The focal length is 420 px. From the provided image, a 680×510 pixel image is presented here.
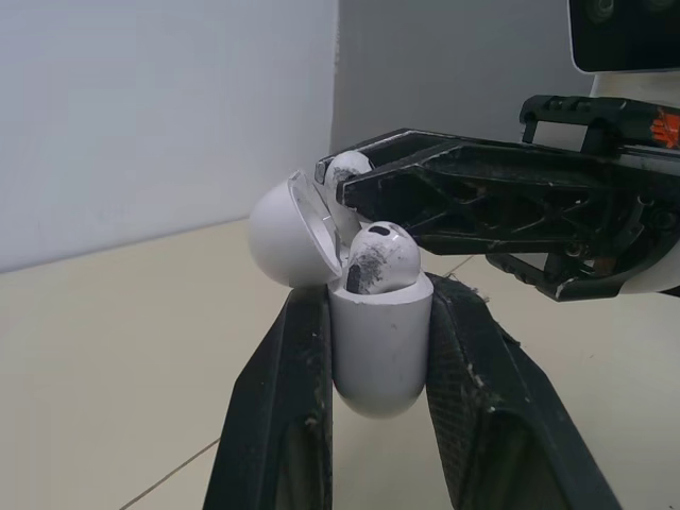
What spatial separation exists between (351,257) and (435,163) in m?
0.030

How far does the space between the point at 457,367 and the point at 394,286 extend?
0.062 feet

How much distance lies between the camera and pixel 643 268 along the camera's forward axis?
0.111 m

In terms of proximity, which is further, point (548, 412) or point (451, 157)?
point (451, 157)

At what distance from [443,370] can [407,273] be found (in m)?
0.018

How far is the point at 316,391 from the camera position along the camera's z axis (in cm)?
6.1

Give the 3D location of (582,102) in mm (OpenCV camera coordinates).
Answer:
(63, -40, 107)

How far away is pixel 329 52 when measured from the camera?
2.737ft

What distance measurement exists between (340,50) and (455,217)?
840 millimetres

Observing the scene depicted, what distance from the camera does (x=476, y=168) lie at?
0.093 m

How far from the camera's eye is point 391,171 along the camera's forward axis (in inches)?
3.49

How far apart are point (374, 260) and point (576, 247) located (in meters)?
0.065

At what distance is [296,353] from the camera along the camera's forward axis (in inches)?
2.59

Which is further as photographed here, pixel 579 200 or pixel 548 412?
pixel 579 200

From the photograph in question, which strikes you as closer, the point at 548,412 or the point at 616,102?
the point at 548,412

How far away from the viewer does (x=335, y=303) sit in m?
0.079

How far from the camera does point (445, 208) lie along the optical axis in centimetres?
9.3

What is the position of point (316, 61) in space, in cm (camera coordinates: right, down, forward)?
(-5.0, -38.3, 81.9)

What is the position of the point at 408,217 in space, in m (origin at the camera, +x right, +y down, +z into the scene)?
(0.015, -0.008, 0.093)

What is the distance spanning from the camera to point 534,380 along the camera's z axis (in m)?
0.064
